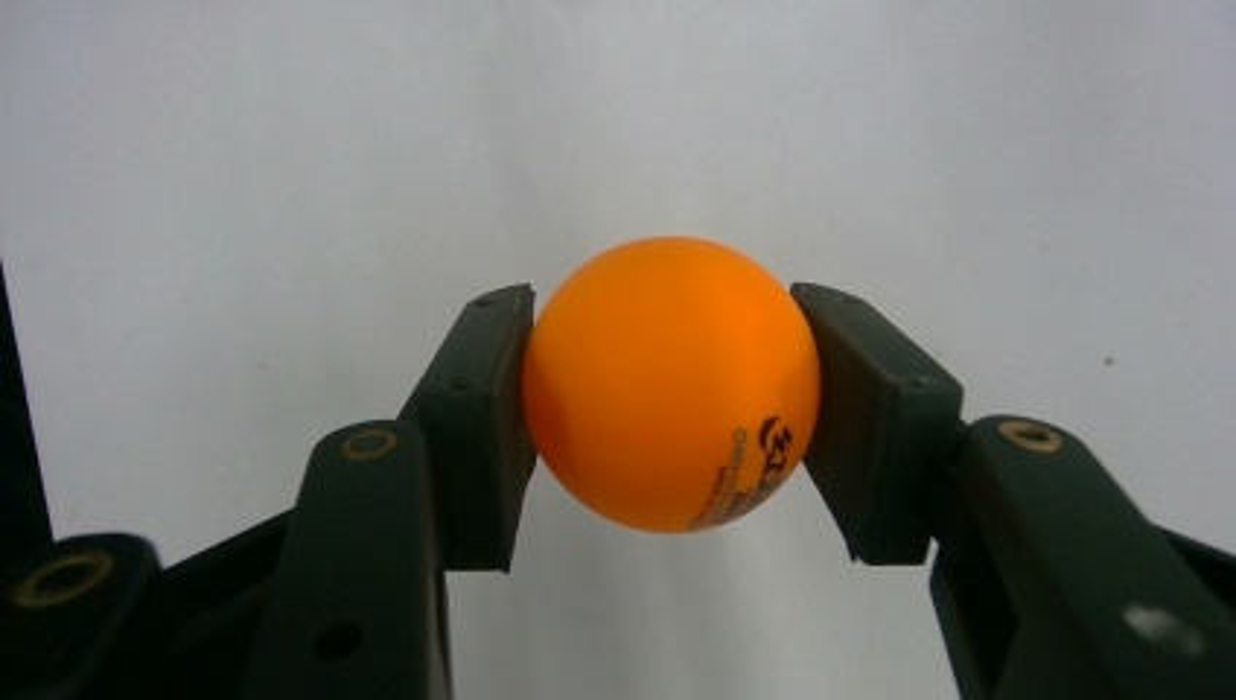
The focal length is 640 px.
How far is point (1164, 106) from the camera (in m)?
0.171
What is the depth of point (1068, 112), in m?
0.172
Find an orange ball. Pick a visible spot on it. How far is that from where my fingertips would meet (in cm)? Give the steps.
Where the fingertips would meet: pixel (667, 386), depth ~ 11.2 cm
Orange ball: pixel (671, 363), depth ~ 8.2 cm
Ahead = object depth - fingertip depth = 8.2 - 11.2 = -3.0 cm
Right of the fingertips ~ -0.2 cm
Down from the fingertips ~ -0.5 cm
Total distance = sqrt(ahead**2 + right**2 + down**2) = sqrt((-3.0)**2 + (-0.2)**2 + (-0.5)**2) = 3.0 cm
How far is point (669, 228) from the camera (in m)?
0.174
